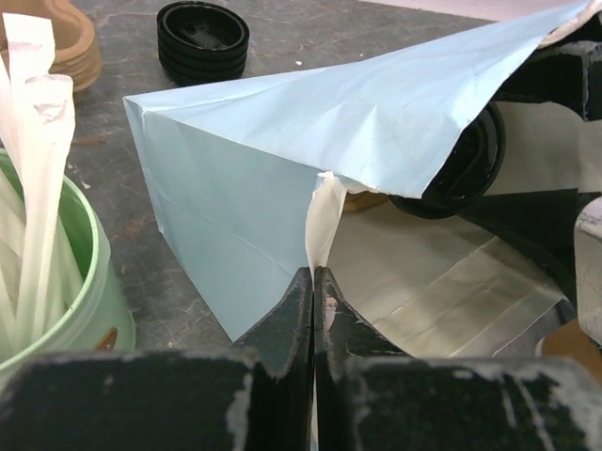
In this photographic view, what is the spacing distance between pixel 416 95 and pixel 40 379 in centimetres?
12.5

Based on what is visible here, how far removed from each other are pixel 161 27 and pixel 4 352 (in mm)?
314

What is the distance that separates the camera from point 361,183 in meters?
0.12

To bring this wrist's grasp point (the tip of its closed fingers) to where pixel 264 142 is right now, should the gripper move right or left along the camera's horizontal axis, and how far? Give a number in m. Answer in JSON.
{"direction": "left", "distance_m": 0.019}

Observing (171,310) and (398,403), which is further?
(171,310)

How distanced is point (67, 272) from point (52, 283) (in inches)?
0.45

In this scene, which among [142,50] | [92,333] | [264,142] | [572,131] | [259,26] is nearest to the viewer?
[264,142]

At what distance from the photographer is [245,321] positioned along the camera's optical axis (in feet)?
0.71

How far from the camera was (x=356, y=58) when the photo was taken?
0.54 m

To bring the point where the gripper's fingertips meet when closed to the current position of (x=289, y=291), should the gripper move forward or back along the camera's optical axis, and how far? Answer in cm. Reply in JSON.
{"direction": "back", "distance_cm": 3.2}

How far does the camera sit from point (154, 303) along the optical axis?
0.32 meters

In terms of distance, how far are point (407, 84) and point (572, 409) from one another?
125mm

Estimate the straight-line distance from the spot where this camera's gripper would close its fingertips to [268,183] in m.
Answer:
0.04

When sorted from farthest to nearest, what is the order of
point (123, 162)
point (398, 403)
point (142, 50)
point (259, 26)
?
point (259, 26) > point (142, 50) > point (123, 162) > point (398, 403)

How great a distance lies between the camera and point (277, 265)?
0.567 feet

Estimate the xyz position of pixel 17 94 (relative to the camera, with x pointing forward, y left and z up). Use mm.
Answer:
(150, 102, 47)

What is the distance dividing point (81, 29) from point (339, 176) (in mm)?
322

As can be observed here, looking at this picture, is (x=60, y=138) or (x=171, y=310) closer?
(x=60, y=138)

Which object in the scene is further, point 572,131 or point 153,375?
point 572,131

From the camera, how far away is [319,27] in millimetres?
553

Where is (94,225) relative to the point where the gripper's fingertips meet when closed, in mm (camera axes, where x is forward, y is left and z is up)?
(31, 94, 19)

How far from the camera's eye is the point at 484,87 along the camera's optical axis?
0.12 meters

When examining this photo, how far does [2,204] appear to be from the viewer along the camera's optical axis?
0.19 meters

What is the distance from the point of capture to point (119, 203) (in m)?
0.36

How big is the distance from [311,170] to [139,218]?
0.26 metres

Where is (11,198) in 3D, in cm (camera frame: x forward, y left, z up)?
(18.9, 13.1, 1.2)

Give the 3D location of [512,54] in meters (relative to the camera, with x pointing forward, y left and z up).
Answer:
(0.125, -0.067, 0.054)
